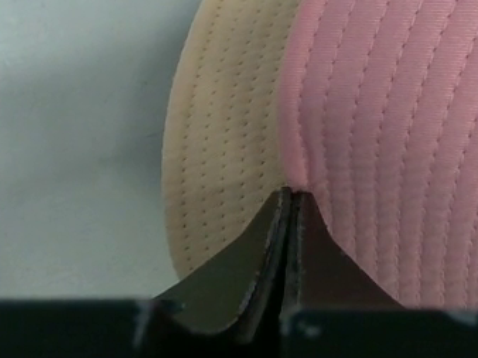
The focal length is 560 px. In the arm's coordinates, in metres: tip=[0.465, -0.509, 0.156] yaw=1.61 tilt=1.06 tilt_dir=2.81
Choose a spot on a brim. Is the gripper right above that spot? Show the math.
Brim: pixel (222, 171)
Where the gripper would land: (157, 186)
Offset right in the image ≈ -0.013 m, ignoring height (the point only appears right of the landing spot because of the viewpoint)
Offset up in the image ≈ 0.008 m
Image right, in the arm's axes = (cos(yaw), sin(yaw)) = (cos(1.61), sin(1.61)) = (-0.039, 0.999)
Image up, in the arm's axes = (-sin(yaw), cos(yaw)) = (-0.999, -0.039)
Move = offset right · image right + offset up · image up = -0.013 · (-0.039, 0.999) + 0.008 · (-0.999, -0.039) = (-0.007, -0.013) m
Target = tip + move = (0.465, -0.509) + (-0.007, -0.013) = (0.458, -0.522) m
Distance to move = √((-0.007)² + (-0.013)²) = 0.015 m
Lined up (within 0.02 m)? 0.015 < 0.02, so yes
